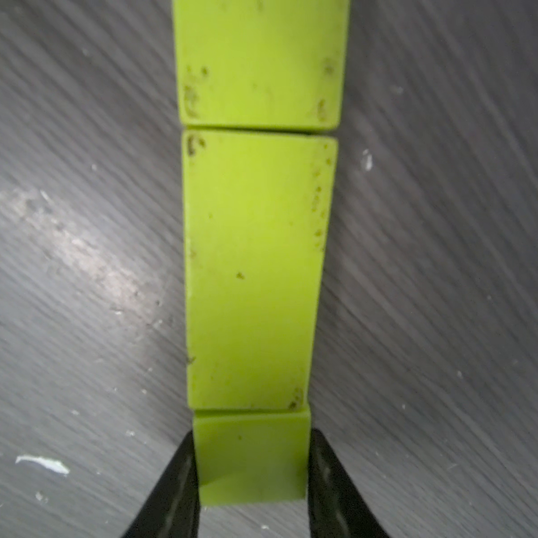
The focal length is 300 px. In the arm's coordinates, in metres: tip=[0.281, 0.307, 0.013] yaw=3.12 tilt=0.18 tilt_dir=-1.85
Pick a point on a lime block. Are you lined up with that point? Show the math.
Lime block: at (250, 470)
Spot straight below the gripper: (264, 442)
Gap right in the image ≈ -0.004 m
Gap up in the image ≈ 0.006 m (measured parallel to the ground, though from here the point appears below the landing spot)
Image right, in the arm's axes = (cos(yaw), sin(yaw)) = (cos(3.12), sin(3.12)) = (-1.000, 0.022)
Image up, in the arm's axes = (-sin(yaw), cos(yaw)) = (-0.022, -1.000)
Move = gap right × image right + gap up × image up = -0.004 × (-1.000, 0.022) + 0.006 × (-0.022, -1.000) = (0.004, -0.006) m
Target = tip + move = (0.281, 0.307) + (0.004, -0.006) = (0.285, 0.301) m
Length of the move = √(0.004² + (-0.006)²) = 0.007 m
Lined up (within 0.02 m)? 0.007 < 0.02, so yes
